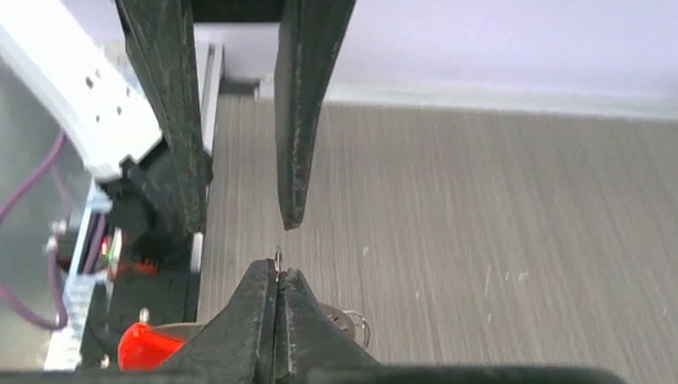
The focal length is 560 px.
pixel [248, 186] camera distance: 61.2 cm.
pixel [218, 304] camera distance: 52.2 cm.
pixel [630, 218] camera distance: 66.4 cm.
